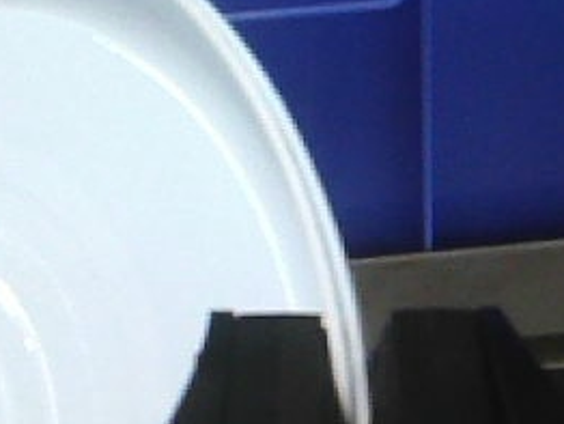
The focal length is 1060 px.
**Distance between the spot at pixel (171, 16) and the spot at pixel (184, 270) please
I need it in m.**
0.034 metres

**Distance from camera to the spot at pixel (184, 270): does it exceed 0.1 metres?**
yes

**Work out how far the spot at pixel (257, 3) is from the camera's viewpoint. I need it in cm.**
25.4 centimetres

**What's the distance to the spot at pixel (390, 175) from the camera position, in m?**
0.347 metres

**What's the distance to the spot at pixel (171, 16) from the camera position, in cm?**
13.0 centimetres

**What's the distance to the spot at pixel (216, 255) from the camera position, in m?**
0.141 metres

